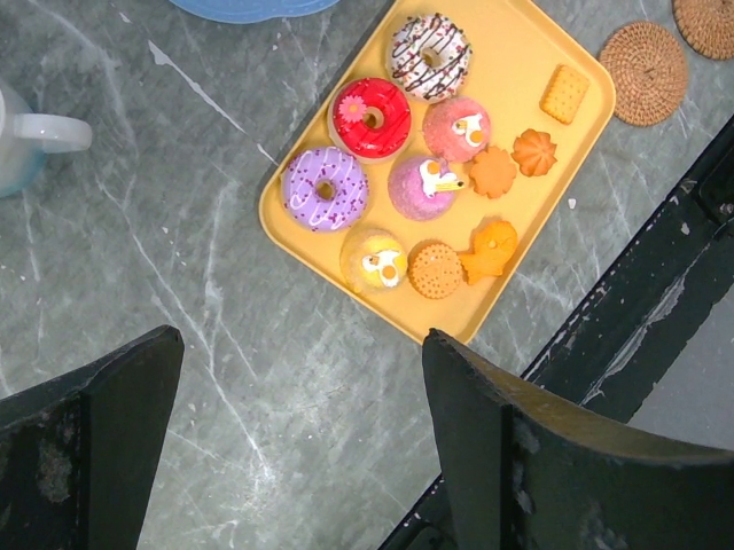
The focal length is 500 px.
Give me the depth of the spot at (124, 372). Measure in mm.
102 mm

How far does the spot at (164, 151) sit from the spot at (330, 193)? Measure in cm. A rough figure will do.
14 cm

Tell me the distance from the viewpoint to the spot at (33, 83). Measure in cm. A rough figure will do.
35 cm

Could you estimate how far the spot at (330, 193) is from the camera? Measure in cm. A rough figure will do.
40 cm

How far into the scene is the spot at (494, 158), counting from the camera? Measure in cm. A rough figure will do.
44 cm

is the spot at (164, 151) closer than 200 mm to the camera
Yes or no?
no

